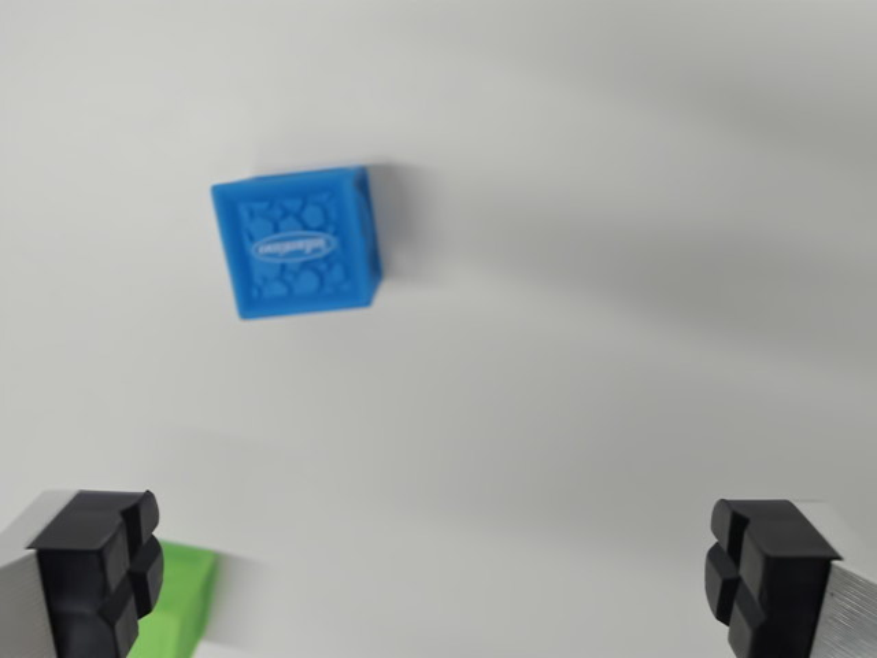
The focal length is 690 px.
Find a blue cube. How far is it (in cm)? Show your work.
Pixel: (299, 240)
Edges: (289, 175), (306, 312)
Apparent span = sqrt((306 - 289)^2 + (312 - 175)^2) = 138 px
Real span: about 5.4 cm
Distance from the camera = focal length * real span / apparent span = 690 * 5.4 / 138 = 27.0 cm
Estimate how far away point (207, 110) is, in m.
0.309
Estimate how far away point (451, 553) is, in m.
0.363
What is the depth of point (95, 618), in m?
0.090
